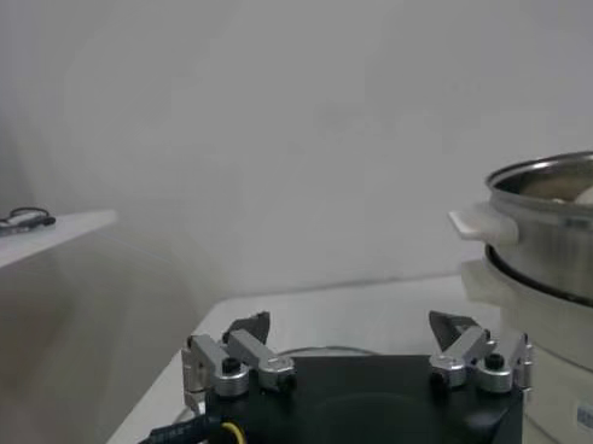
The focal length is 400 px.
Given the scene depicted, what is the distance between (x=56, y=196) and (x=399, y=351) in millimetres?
680

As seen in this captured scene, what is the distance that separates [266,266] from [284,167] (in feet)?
0.62

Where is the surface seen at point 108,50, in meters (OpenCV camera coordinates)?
(-0.317, -0.291, 0.697)

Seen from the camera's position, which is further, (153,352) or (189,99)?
(153,352)

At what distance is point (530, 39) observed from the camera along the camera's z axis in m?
0.59

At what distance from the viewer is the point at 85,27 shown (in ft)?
2.28

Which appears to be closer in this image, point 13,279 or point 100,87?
point 100,87

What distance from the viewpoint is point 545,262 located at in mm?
283

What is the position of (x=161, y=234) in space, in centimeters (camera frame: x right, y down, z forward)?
(-25.2, 2.4, 76.8)

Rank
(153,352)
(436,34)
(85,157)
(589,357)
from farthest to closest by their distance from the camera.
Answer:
1. (153,352)
2. (85,157)
3. (436,34)
4. (589,357)

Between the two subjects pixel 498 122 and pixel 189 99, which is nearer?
pixel 498 122

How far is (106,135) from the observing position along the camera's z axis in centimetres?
73.6

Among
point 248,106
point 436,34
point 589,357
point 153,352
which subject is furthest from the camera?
point 153,352

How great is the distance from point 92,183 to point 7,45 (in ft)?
0.87

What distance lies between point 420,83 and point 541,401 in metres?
0.49

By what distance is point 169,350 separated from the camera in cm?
83.0

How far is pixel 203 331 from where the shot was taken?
661 millimetres

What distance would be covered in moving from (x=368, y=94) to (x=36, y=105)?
0.59 m

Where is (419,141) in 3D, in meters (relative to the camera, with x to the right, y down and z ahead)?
(0.208, -0.135, 0.654)

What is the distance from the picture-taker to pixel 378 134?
662mm

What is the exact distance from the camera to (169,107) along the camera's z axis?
0.70m

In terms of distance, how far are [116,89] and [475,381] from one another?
2.423ft

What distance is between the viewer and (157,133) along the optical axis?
28.34 inches
